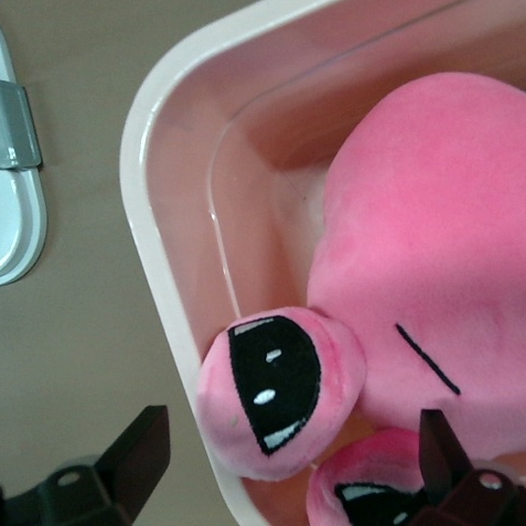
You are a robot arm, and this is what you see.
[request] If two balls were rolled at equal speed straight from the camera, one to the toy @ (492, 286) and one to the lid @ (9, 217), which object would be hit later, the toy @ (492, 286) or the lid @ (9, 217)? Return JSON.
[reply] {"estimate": "the lid"}
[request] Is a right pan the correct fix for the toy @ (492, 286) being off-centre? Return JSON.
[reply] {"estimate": "yes"}
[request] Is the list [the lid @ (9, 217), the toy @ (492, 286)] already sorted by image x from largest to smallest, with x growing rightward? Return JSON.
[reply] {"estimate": "no"}
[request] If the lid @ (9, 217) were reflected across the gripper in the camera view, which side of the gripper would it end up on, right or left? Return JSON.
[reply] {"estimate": "right"}
